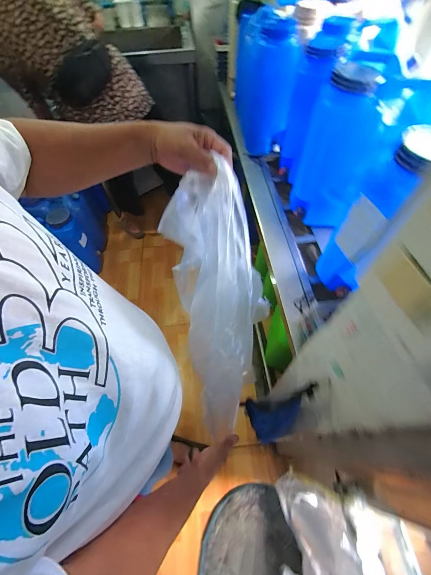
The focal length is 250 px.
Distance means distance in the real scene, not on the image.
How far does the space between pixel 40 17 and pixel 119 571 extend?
149.7 centimetres

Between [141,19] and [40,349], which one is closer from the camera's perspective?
[40,349]

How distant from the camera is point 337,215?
854 millimetres

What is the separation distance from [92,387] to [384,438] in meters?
0.37

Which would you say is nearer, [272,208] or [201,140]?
[201,140]

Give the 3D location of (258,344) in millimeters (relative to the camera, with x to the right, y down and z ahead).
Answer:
(231, 306, 1340)

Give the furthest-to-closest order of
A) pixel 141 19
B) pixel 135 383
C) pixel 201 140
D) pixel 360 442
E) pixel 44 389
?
pixel 141 19
pixel 360 442
pixel 201 140
pixel 135 383
pixel 44 389

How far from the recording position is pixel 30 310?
19.8cm

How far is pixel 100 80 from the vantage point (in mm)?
991

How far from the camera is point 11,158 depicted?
0.29 m

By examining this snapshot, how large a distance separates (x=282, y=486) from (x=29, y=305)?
735 mm

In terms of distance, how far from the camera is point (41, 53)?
94.7 cm

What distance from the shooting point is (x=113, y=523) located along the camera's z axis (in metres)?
0.31

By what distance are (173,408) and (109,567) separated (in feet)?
0.53

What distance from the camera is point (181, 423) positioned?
1.10m

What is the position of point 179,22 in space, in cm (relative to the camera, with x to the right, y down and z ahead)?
(-21.6, -157.8, 150.0)

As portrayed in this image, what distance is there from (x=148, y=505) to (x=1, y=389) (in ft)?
1.03

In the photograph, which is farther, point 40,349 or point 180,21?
point 180,21

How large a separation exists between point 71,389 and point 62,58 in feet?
4.21

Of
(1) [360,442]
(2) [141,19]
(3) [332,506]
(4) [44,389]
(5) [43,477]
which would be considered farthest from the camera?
(2) [141,19]

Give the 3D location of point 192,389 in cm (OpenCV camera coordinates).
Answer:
(-10.8, 48.6, 120.0)

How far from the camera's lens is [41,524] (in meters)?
0.16

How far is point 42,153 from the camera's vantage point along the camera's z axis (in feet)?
1.12
